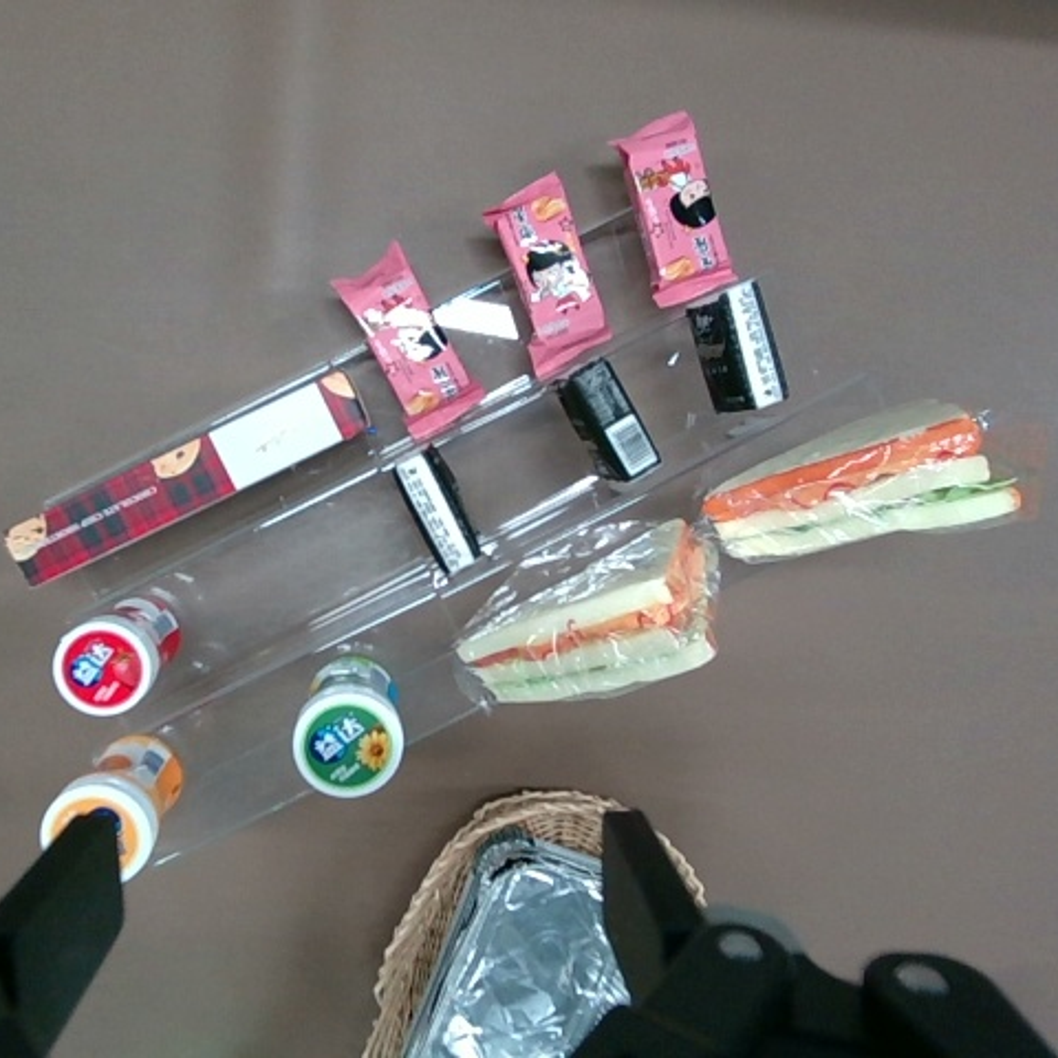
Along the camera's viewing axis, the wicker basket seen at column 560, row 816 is 0.635 m out.
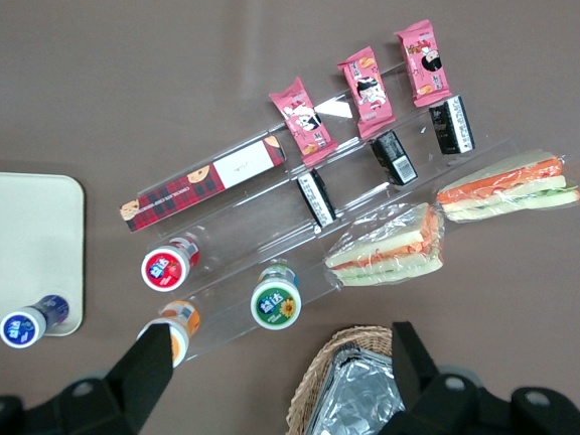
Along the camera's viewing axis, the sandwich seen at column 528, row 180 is 0.429 m out.
